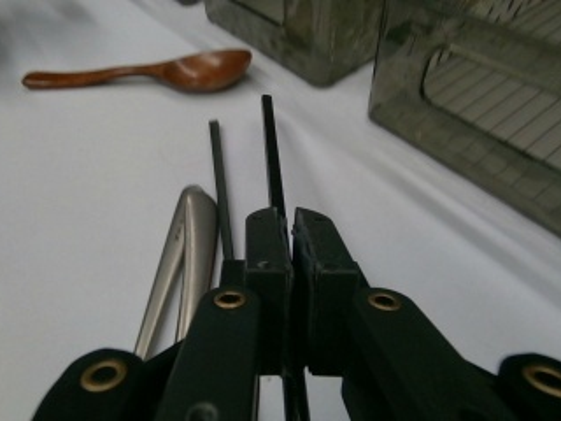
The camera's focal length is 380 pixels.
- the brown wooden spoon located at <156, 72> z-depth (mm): 264
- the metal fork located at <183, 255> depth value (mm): 185
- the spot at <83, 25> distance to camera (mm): 342
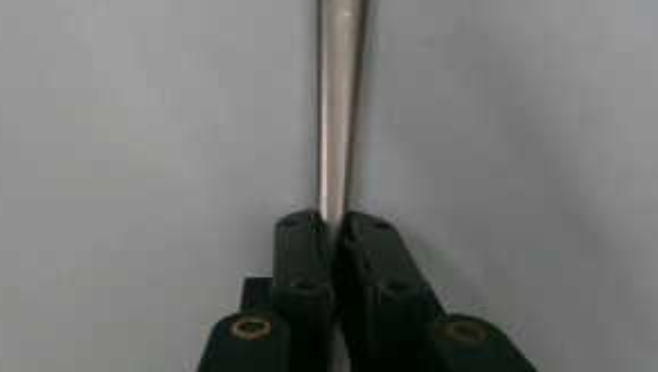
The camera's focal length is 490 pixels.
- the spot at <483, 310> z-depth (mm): 110
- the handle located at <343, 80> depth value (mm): 103
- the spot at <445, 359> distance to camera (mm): 63
